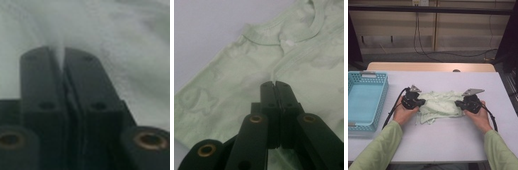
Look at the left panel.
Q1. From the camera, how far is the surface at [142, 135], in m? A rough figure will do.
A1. about 0.07 m

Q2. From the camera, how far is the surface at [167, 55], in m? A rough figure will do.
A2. about 0.13 m

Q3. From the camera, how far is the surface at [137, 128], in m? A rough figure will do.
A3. about 0.08 m

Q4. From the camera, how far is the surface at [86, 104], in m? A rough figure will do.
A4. about 0.08 m

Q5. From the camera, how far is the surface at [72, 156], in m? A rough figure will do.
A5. about 0.08 m

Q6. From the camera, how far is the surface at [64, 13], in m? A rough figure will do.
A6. about 0.14 m

